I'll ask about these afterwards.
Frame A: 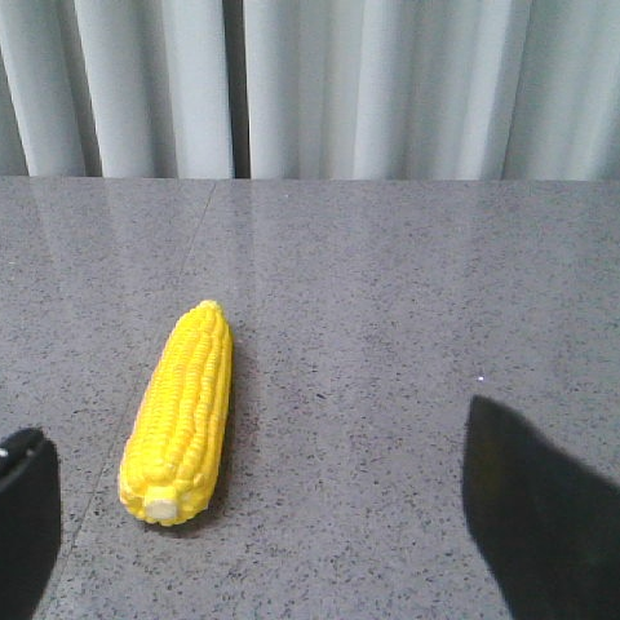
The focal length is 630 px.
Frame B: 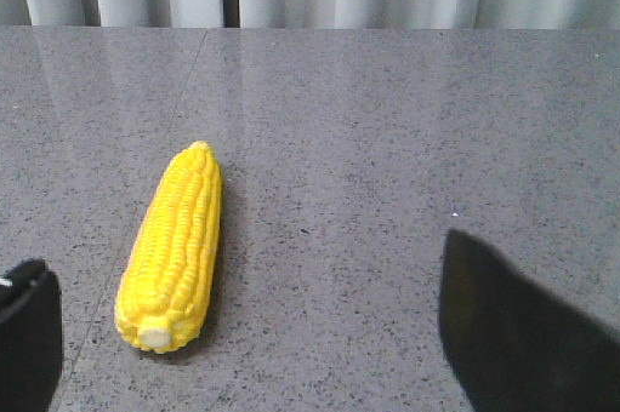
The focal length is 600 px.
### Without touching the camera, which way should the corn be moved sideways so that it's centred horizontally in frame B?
right

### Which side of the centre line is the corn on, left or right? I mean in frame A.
left

